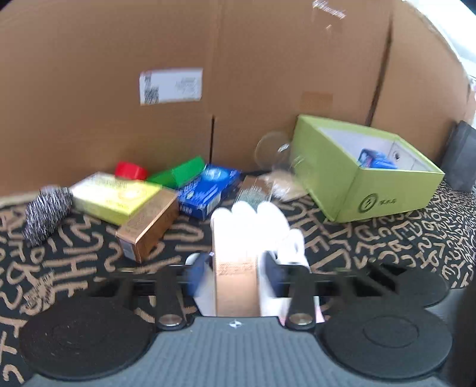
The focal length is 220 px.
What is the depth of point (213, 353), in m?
0.05
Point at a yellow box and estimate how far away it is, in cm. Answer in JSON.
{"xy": [116, 193], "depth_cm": 23.1}
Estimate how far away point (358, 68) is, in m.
0.30
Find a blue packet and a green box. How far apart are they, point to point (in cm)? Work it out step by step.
Blue packet: at (208, 186), depth ≈ 27.3 cm
Green box: at (178, 172), depth ≈ 24.8 cm
Gap in the image plane ≈ 3.5 cm
Depth gap = 27.3 - 24.8 = 2.5 cm
Total distance = √(gap in the image plane² + depth gap²) = √(3.5² + 2.5²) = 4.3 cm
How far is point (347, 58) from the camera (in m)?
0.28
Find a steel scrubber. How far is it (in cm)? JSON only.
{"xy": [46, 211], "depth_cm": 17.3}
